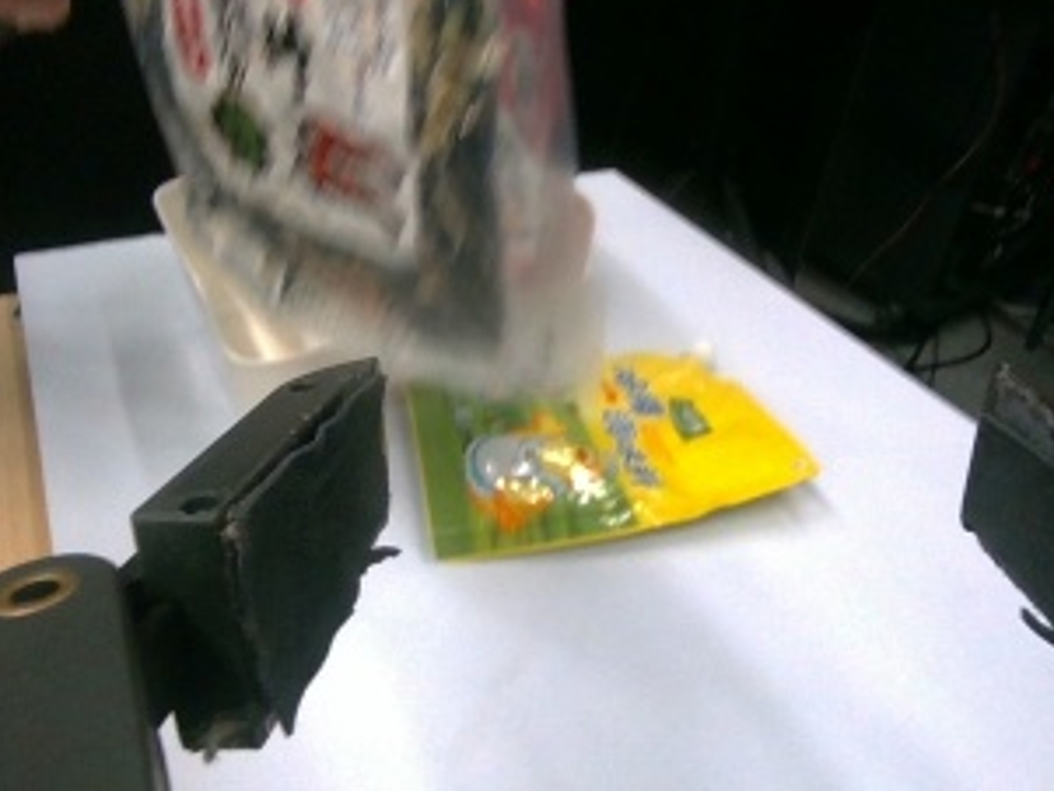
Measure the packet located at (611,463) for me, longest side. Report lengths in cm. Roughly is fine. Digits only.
20

